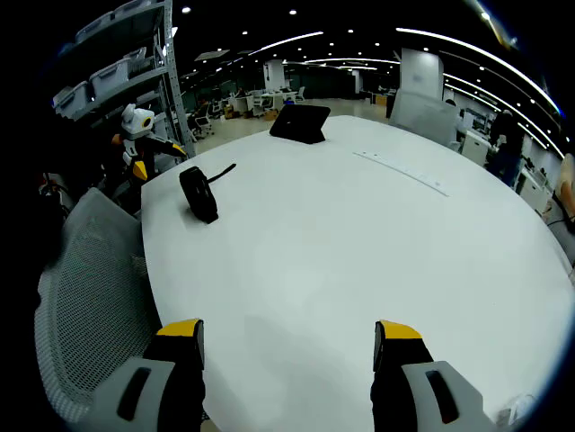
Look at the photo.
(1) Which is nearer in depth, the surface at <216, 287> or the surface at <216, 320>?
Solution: the surface at <216, 320>
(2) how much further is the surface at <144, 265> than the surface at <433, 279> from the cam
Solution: 9.0 cm
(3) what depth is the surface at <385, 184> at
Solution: 36.0 cm
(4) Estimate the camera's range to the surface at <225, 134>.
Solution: 318.3 cm
